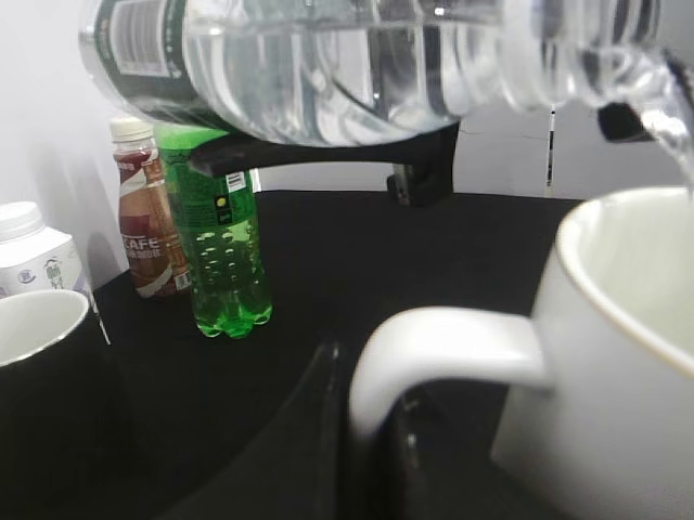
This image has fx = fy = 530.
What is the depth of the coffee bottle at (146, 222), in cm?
44.3
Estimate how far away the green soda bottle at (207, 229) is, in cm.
37.8
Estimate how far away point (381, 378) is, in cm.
8.4
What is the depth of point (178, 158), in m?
0.357
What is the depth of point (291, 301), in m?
0.452
